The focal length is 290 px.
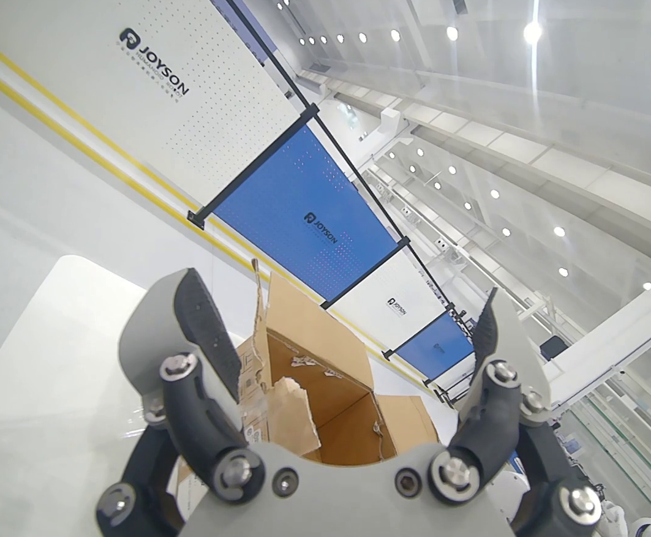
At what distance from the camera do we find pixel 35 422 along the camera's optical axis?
27.8 centimetres

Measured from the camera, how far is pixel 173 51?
5.419ft

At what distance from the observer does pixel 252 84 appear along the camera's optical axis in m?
1.83

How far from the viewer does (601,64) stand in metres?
4.72

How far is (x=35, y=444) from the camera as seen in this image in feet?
0.88

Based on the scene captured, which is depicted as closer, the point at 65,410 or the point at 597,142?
the point at 65,410

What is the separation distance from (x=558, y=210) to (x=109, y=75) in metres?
8.42

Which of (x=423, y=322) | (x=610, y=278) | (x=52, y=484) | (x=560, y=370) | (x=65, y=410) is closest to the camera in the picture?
(x=52, y=484)

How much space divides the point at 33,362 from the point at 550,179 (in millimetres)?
8495

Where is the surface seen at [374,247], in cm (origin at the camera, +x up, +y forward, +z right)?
(19.6, 274.1, 46.6)

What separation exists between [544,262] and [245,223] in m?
8.35

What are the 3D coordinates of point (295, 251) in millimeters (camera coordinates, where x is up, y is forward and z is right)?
(149, 2568, -254)

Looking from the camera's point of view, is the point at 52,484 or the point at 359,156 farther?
the point at 359,156

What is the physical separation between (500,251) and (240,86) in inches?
327.90

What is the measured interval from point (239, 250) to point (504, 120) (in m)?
7.66

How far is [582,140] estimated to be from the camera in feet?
19.56

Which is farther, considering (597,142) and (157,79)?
(597,142)

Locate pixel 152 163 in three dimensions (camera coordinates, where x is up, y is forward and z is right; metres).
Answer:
(0.691, 1.979, -1.137)

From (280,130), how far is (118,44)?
0.96 meters

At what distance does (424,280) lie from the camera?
313.2 centimetres

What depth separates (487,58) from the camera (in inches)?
257.94

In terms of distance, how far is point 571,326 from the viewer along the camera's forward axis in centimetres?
651.0

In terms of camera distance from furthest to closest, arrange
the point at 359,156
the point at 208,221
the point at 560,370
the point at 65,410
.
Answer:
the point at 359,156
the point at 560,370
the point at 208,221
the point at 65,410
